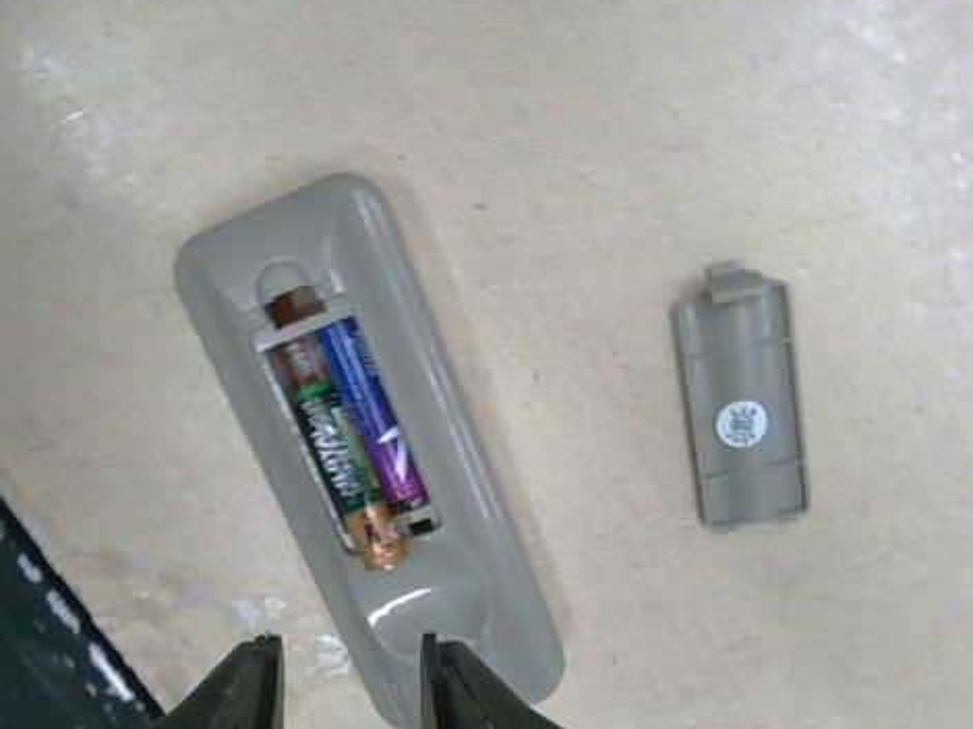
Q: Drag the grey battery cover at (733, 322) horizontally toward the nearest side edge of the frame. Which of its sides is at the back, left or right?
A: left
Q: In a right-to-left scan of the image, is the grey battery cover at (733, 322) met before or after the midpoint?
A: before
